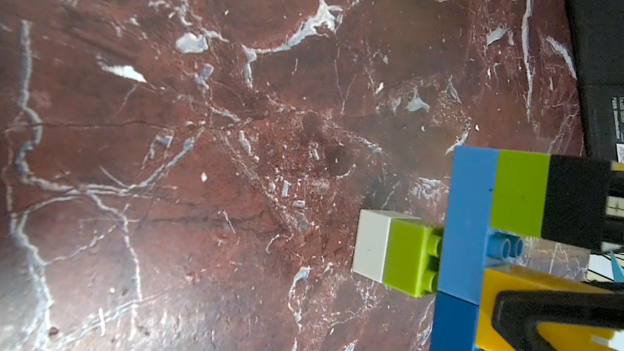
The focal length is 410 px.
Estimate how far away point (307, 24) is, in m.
0.188
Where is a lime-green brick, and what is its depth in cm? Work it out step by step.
Pixel: (523, 169)
Opposite edges: (514, 233), (525, 152)
Size in the image = sqrt((525 - 514)**2 + (233 - 152)**2) = 82 px
True size ~ 3.2 cm
Depth = focal length * true size / size in the image = 410 * 3.2 / 82 = 16.0 cm
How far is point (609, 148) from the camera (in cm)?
46.0
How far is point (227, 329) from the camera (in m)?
0.175
